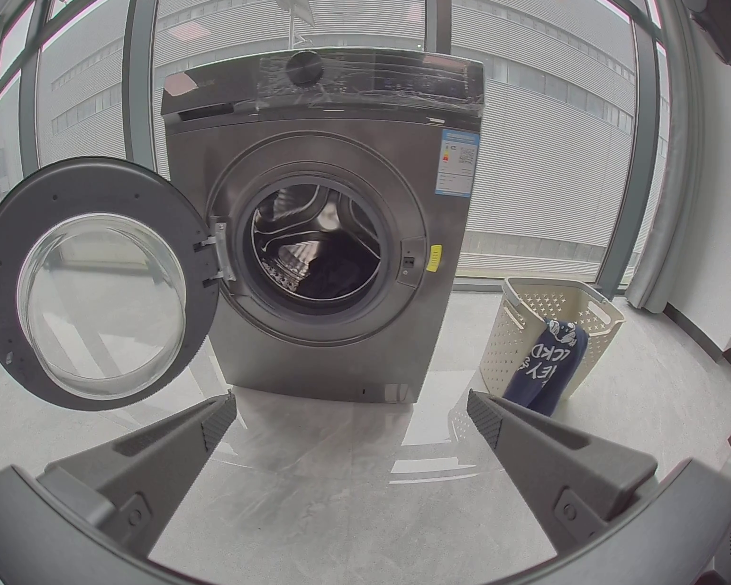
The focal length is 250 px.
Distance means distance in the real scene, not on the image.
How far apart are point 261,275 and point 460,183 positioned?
0.462 metres

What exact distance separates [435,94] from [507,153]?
3.385ft

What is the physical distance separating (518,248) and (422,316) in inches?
44.46

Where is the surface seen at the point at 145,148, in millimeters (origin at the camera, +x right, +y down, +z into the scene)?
(-1143, -737, 857)

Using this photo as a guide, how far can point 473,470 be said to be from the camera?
0.535 metres

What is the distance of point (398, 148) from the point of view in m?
0.359

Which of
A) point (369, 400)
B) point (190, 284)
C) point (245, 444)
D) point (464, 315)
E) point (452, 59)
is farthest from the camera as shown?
point (464, 315)

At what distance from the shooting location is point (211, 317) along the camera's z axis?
460 millimetres

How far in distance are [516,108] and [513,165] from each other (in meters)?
0.291

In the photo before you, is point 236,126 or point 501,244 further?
point 501,244

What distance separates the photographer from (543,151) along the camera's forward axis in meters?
1.021

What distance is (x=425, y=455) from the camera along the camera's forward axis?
58.1 centimetres

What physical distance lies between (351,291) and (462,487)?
56.7cm

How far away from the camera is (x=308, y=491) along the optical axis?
0.479 m

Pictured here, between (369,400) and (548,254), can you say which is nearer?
(369,400)

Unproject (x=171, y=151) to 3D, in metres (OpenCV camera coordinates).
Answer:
(-0.372, -0.267, 0.343)

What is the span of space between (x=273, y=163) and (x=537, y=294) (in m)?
0.861

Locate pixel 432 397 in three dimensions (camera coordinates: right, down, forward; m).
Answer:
(0.211, 0.333, 0.743)

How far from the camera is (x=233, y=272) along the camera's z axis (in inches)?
19.26

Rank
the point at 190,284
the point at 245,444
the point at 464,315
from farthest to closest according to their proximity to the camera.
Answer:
the point at 464,315, the point at 245,444, the point at 190,284

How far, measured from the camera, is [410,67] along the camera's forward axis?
288mm

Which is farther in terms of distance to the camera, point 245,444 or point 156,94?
point 156,94

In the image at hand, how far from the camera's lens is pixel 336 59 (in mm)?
282
